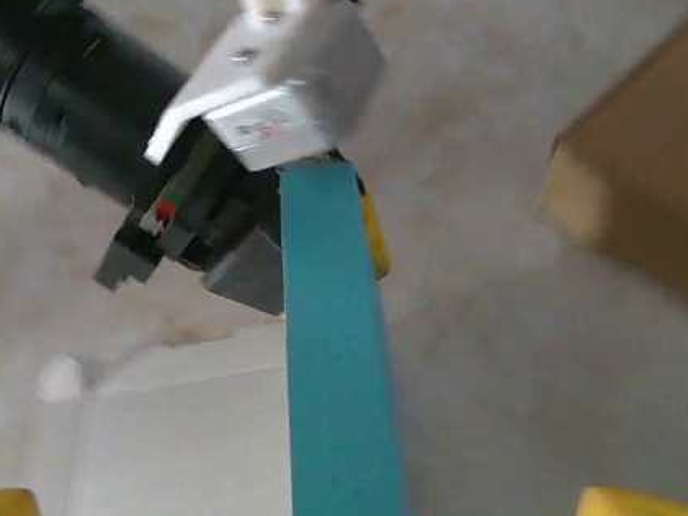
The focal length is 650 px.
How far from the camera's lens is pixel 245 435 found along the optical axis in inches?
12.24

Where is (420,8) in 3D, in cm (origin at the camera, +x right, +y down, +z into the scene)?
(5.6, -18.3, 48.2)

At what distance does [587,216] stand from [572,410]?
3.91 inches

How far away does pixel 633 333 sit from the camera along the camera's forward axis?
312mm

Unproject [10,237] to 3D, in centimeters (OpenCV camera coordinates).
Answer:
(-22.2, -1.4, 41.4)

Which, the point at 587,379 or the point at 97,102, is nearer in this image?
the point at 97,102

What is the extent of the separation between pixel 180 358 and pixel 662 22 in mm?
372

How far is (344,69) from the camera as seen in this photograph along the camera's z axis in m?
0.18

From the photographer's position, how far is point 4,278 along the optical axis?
15.50 inches

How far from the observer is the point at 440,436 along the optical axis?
0.30m

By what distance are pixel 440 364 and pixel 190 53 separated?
32.4 cm

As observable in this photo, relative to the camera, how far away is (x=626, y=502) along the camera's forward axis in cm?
8.5

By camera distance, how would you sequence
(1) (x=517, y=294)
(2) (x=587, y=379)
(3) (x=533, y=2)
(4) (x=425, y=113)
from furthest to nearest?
(3) (x=533, y=2) → (4) (x=425, y=113) → (1) (x=517, y=294) → (2) (x=587, y=379)

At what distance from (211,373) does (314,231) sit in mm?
156

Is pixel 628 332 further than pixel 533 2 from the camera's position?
No

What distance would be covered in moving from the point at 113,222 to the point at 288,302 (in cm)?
26.0

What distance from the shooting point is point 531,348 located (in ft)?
1.04

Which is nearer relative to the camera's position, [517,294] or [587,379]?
[587,379]

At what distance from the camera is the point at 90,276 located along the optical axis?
0.38m

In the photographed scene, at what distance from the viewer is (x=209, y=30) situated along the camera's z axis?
511 mm

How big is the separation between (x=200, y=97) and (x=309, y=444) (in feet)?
0.34

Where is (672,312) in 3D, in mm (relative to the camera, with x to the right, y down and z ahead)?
(157, 26, 315)

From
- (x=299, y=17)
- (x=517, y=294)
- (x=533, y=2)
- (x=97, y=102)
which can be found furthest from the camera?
(x=533, y=2)
